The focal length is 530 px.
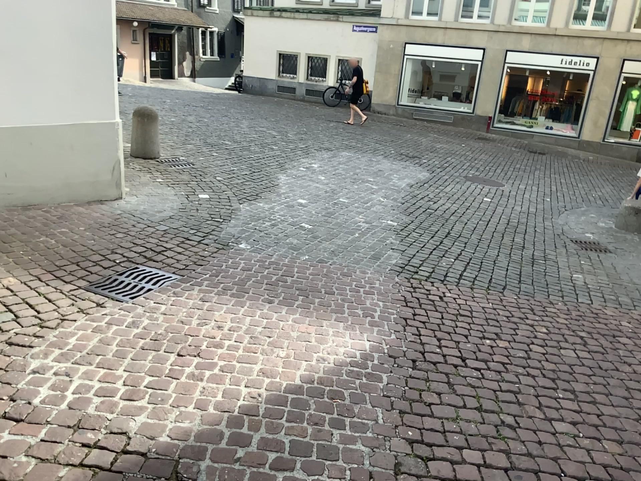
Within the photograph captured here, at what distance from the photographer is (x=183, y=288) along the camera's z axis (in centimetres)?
344

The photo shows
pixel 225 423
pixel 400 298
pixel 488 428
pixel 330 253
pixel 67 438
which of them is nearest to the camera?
pixel 67 438

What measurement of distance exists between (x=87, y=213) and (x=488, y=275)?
3468 millimetres

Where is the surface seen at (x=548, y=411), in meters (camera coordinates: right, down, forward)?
(1.15, 0.84, 2.61)

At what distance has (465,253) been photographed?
4.89 m

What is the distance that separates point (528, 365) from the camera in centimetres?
304

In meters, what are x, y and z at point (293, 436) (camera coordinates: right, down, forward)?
(-0.09, 0.80, 2.17)

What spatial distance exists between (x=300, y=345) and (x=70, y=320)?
1.26m

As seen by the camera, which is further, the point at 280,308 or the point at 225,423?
the point at 280,308

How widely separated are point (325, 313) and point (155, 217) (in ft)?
7.00

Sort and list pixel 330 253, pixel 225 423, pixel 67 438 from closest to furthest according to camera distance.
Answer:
1. pixel 67 438
2. pixel 225 423
3. pixel 330 253

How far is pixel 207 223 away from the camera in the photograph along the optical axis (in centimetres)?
482

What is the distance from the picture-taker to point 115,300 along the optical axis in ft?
10.4

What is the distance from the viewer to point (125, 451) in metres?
1.96

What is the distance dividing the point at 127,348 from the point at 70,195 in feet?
8.87

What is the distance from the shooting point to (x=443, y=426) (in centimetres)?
238

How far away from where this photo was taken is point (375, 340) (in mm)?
3098

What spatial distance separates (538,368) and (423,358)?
67cm

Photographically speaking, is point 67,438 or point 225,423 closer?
point 67,438

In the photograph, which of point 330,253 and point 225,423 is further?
point 330,253

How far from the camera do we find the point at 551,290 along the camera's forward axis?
14.3 feet

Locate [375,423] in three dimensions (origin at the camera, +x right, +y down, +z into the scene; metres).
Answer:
(0.27, 0.80, 2.34)

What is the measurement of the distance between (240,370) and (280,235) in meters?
2.28
